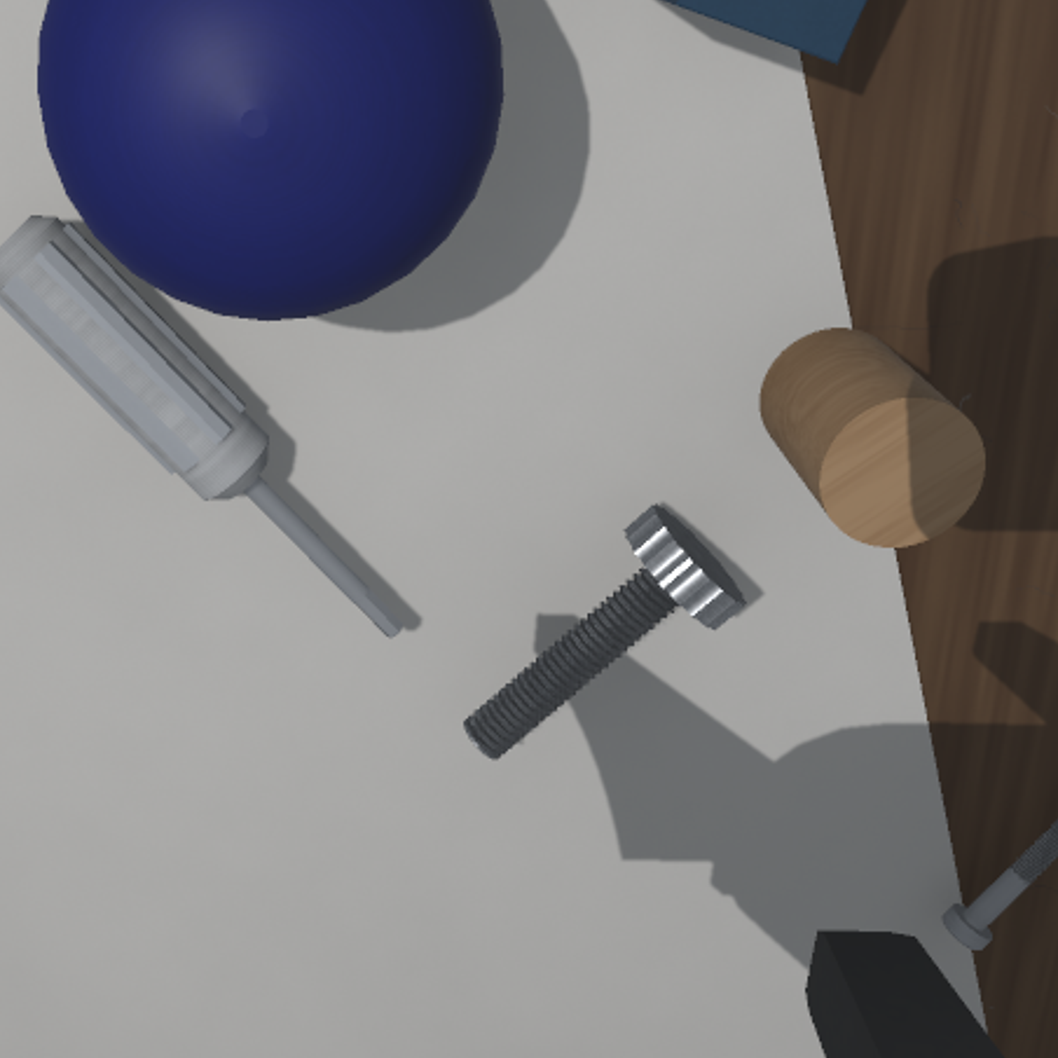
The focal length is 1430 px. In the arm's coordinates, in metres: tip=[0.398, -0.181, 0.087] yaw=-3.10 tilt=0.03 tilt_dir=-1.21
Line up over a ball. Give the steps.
Ball: pixel (270, 115)
Going straight down, the gripper lands at: (354, 310)
Offset right in the image ~ -0.011 m
Offset up in the image ~ 0.043 m
Image right, in the arm's axes = (cos(yaw), sin(yaw)) = (cos(-3.10), sin(-3.10)) = (-0.999, -0.042)
Image up, in the arm's axes = (-sin(yaw), cos(yaw)) = (0.042, -0.999)
Move = offset right * image right + offset up * image up = -0.011 * (-0.999, -0.042) + 0.043 * (0.042, -0.999) = (0.013, -0.042) m
Target = tip + move = (0.398, -0.181) + (0.013, -0.042) = (0.411, -0.223) m
Length of the move = sqrt(0.013**2 + (-0.042)**2) = 0.044 m
Already lined up (within 0.02 m)? 0.044 >= 0.02, so no
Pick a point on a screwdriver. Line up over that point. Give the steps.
Screwdriver: pixel (150, 380)
Going straight down, the gripper lands at: (354, 310)
Offset right in the image ~ -0.034 m
Offset up in the image ~ -0.008 m
Image right, in the arm's axes = (cos(yaw), sin(yaw)) = (cos(-3.10), sin(-3.10)) = (-0.999, -0.042)
Image up, in the arm's axes = (-sin(yaw), cos(yaw)) = (0.042, -0.999)
Move = offset right * image right + offset up * image up = -0.034 * (-0.999, -0.042) + (-0.008) * (0.042, -0.999) = (0.034, 0.009) m
Target = tip + move = (0.398, -0.181) + (0.034, 0.009) = (0.432, -0.172) m
Length of the move = sqrt(0.034**2 + 0.009**2) = 0.035 m
Already lined up (within 0.02 m)? 0.035 >= 0.02, so no
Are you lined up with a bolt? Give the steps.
Bolt: pixel (612, 628)
Going straight down, the gripper lands at: (354, 310)
Offset right in the image ~ 0.047 m
Offset up in the image ~ -0.053 m
Image right, in the arm's axes = (cos(yaw), sin(yaw)) = (cos(-3.10), sin(-3.10)) = (-0.999, -0.042)
Image up, in the arm's axes = (-sin(yaw), cos(yaw)) = (0.042, -0.999)
Move = offset right * image right + offset up * image up = 0.047 * (-0.999, -0.042) + (-0.053) * (0.042, -0.999) = (-0.049, 0.051) m
Target = tip + move = (0.398, -0.181) + (-0.049, 0.051) = (0.349, -0.130) m
Length of the move = sqrt((-0.049)**2 + 0.051**2) = 0.071 m
Lined up (within 0.02 m)? 0.071 >= 0.02, so no
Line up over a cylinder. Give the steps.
Cylinder: pixel (871, 438)
Going straight down, the gripper lands at: (354, 310)
Offset right in the image ~ 0.079 m
Offset up in the image ~ -0.008 m
Image right, in the arm's axes = (cos(yaw), sin(yaw)) = (cos(-3.10), sin(-3.10)) = (-0.999, -0.042)
Image up, in the arm's axes = (-sin(yaw), cos(yaw)) = (0.042, -0.999)
Move = offset right * image right + offset up * image up = 0.079 * (-0.999, -0.042) + (-0.008) * (0.042, -0.999) = (-0.079, 0.005) m
Target = tip + move = (0.398, -0.181) + (-0.079, 0.005) = (0.319, -0.176) m
Length of the move = sqrt((-0.079)**2 + 0.005**2) = 0.079 m
Already lined up (within 0.02 m)? 0.079 >= 0.02, so no
